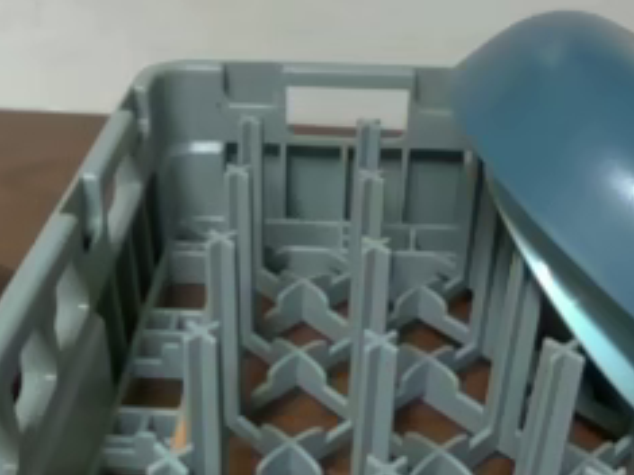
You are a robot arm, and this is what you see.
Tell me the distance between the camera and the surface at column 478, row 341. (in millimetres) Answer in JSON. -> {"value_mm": 387}
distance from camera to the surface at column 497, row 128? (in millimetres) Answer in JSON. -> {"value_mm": 279}
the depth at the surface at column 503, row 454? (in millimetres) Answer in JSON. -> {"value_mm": 335}
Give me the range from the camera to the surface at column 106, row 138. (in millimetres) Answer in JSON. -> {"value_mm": 358}
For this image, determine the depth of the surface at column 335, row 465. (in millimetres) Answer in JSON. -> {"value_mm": 325}
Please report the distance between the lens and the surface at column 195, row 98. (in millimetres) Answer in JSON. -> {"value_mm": 439}
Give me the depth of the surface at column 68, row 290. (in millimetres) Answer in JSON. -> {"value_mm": 301}
